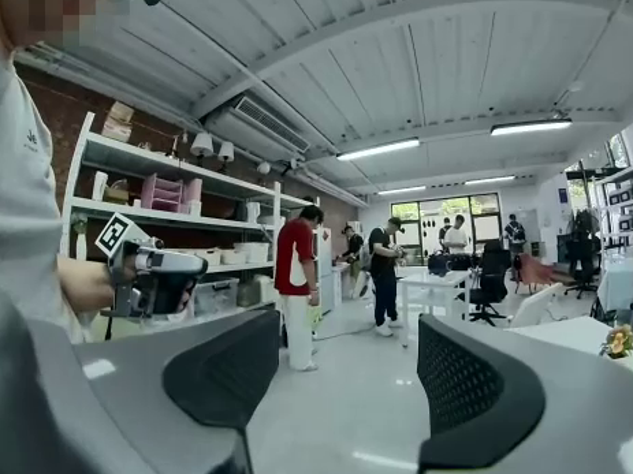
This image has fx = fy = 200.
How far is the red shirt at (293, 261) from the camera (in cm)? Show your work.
Real size ≈ 62.8 cm
Edge pixels: (291, 293), (297, 219)
Size in the image = √((297 - 291)² + (293 - 219)²) = 74 px
Depth = focal length · real size / size in the image = 200 · 62.8 / 74 = 169.7 cm
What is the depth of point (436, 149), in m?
3.654
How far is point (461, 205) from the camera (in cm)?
517.4
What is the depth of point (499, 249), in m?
2.434
